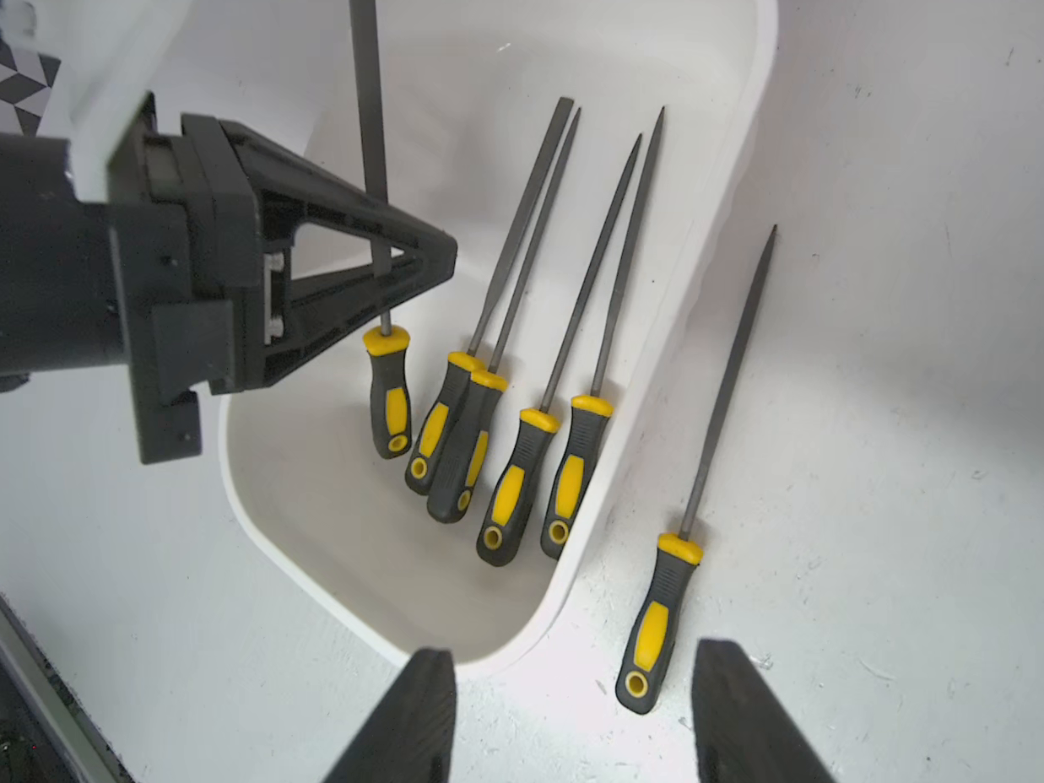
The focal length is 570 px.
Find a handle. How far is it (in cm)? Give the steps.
Pixel: (650, 645)
Edges: (630, 709), (683, 539)
Apparent size = √((683 - 630)² + (709 - 539)²) = 178 px
True size ≈ 6.1 cm
Distance from the camera = focal length × true size / apparent size = 570 × 6.1 / 178 = 19.5 cm
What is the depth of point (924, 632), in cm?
18.2
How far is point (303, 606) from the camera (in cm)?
28.1
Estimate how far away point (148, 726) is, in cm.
31.2
